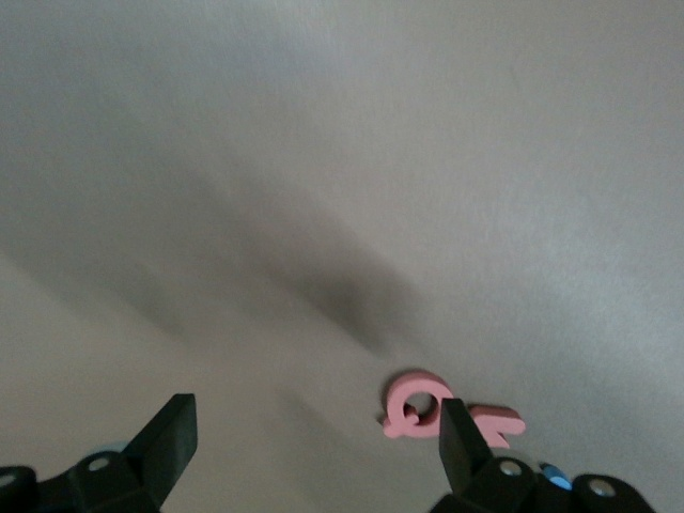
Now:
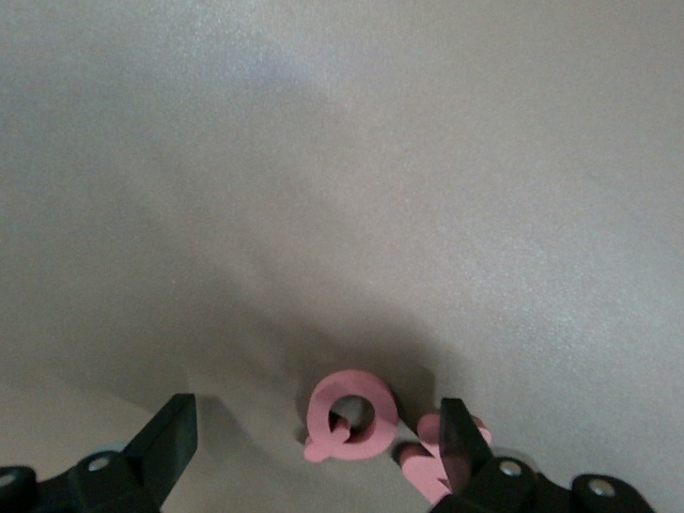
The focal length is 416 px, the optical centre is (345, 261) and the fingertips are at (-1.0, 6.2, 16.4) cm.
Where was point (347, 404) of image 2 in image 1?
[417, 398]
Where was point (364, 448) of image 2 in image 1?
[430, 429]
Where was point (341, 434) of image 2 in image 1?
[412, 419]
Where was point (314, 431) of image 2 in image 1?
[391, 416]
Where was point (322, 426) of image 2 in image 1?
[397, 413]
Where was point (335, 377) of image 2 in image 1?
[408, 379]
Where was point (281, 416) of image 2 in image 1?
[366, 404]
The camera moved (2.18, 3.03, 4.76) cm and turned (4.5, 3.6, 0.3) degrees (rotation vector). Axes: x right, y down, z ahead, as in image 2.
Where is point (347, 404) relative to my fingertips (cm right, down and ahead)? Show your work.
In image 1: (417, 398)
Lens distortion: small
With the camera's turn undone = (417, 398) rotated by (-4.5, -3.6, -0.3) degrees = (393, 434)
Disparity in x = 393 - 347 = 46 px
Pixels from centre = 393 - 345 = 48 px
Depth = (focal length · move right - pixels from centre · move ahead) / disparity = (416 · 2.18 - 48 · 4.76) / 46 = (906.88 - 228.48) / 46 = 678.4 / 46 = 14.7 cm
Right of the camera = (x - centre x) · depth / focal length = (347 - 345) · 14.7 / 416 = 0.1 cm
Down from the camera = (y - centre y) · depth / focal length = (404 - 261) · 14.7 / 416 = 5.1 cm
Offset = (right, down, depth) - fingertips = (0.1, 5.1, 14.7) - (-1.0, 6.2, 16.4) = (1.1, -1.1, -1.7) cm
Would the fingertips close on that exact spot? maybe
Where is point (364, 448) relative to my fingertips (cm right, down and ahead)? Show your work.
In image 1: (430, 429)
Lens distortion: small
With the camera's turn undone = (430, 429) rotated by (-4.5, -3.6, -0.3) degrees = (407, 466)
Disparity in x = 407 - 364 = 43 px
Pixels from centre = 407 - 345 = 62 px
Depth = (focal length · move right - pixels from centre · move ahead) / disparity = (416 · 2.18 - 62 · 4.76) / 43 = (906.88 - 295.12) / 43 = 611.76 / 43 = 14.2 cm
Right of the camera = (x - centre x) · depth / focal length = (364 - 345) · 14.2 / 416 = 0.6 cm
Down from the camera = (y - centre y) · depth / focal length = (448 - 261) · 14.2 / 416 = 6.4 cm
Offset = (right, down, depth) - fingertips = (0.6, 6.4, 14.2) - (-1.0, 6.2, 16.4) = (1.6, 0.2, -2.2) cm
Would the fingertips close on that exact spot? yes
